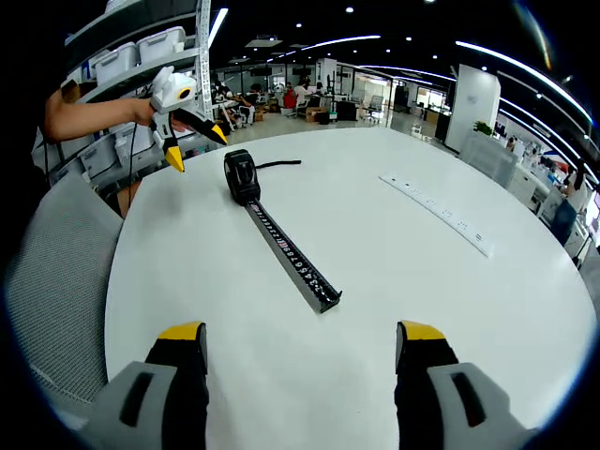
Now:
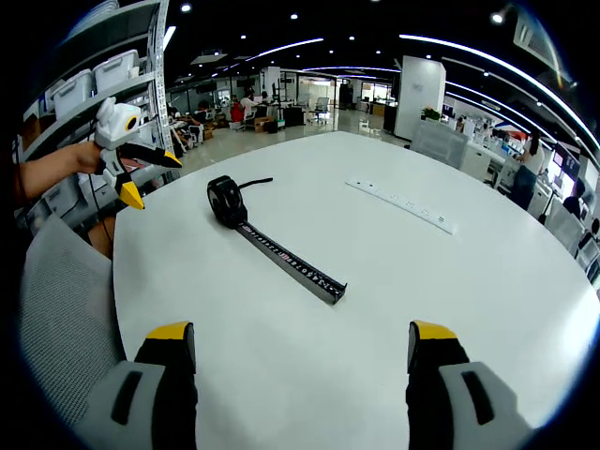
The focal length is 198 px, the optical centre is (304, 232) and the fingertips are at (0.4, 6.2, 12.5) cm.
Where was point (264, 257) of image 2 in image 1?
[263, 240]
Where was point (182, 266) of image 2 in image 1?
[182, 236]
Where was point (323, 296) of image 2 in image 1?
[312, 301]
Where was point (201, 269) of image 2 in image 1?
[197, 242]
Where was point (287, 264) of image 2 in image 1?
[282, 254]
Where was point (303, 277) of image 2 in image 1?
[295, 273]
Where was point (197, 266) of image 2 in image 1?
[195, 238]
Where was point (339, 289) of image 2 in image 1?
[332, 296]
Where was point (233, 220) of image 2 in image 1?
[243, 197]
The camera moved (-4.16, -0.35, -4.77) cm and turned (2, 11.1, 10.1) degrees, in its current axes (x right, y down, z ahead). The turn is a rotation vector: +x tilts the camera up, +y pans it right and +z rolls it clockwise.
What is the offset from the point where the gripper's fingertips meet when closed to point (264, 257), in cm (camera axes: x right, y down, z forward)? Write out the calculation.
In image 1: (263, 240)
Lens distortion: small
Without the rotation = (263, 240) rotated by (-2, -11.1, -10.1) degrees = (224, 259)
Disparity in x = 224 - 264 = -40 px
Pixels from centre = 224 - 304 = -80 px
Depth = (focal length * move right - pixels from centre * move ahead) / disparity = (198 * (-4.16) - (-80) * (-4.77)) / (-40) = (-823.68 - 381.6) / (-40) = -1205.28 / (-40) = 30.1 cm
Right of the camera = (x - centre x) * depth / focal length = (264 - 304) * 30.1 / 198 = -6.1 cm
Down from the camera = (y - centre y) * depth / focal length = (257 - 232) * 30.1 / 198 = 3.8 cm
From the fingertips = (right, down, depth) - fingertips = (-6.1, 3.8, 30.1) - (0.4, 6.2, 12.5) = (-6.5, -2.4, 17.6) cm
Is that point where the fingertips would close? no
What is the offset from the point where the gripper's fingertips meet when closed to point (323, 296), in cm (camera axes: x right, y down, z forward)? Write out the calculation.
In image 1: (312, 301)
Lens distortion: small
Without the rotation = (312, 301) rotated by (-2, -11.1, -10.1) degrees = (286, 310)
Disparity in x = 286 - 323 = -37 px
Pixels from centre = 286 - 304 = -18 px
Depth = (focal length * move right - pixels from centre * move ahead) / disparity = (198 * (-4.16) - (-18) * (-4.77)) / (-37) = (-823.68 - 85.86) / (-37) = -909.54 / (-37) = 24.6 cm
Right of the camera: about 2.5 cm
Down from the camera: about 8.3 cm
From the fingertips = (right, down, depth) - fingertips = (2.5, 8.3, 24.6) - (0.4, 6.2, 12.5) = (2.1, 2.1, 12.1) cm
Is that point where the fingertips would close? no
